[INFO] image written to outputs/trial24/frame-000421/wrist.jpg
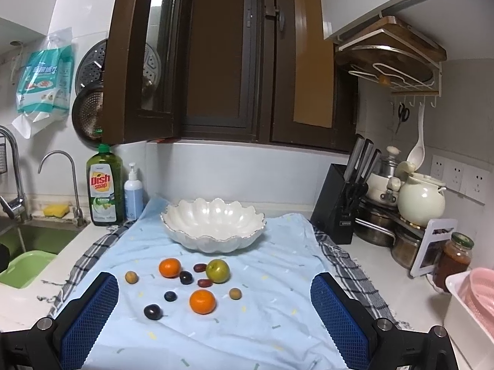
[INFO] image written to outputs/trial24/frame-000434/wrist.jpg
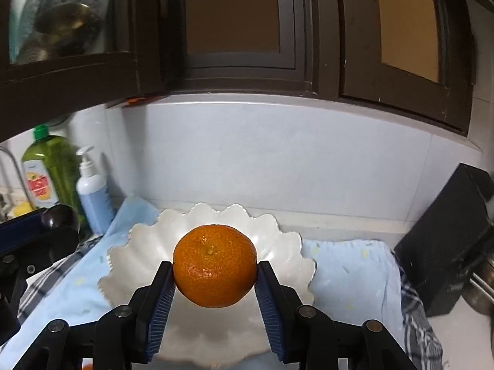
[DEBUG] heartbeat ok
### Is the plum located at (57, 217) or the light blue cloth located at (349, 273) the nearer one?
The plum

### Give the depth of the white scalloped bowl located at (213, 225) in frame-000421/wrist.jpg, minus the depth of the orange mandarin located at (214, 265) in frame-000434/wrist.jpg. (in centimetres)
60.7 centimetres

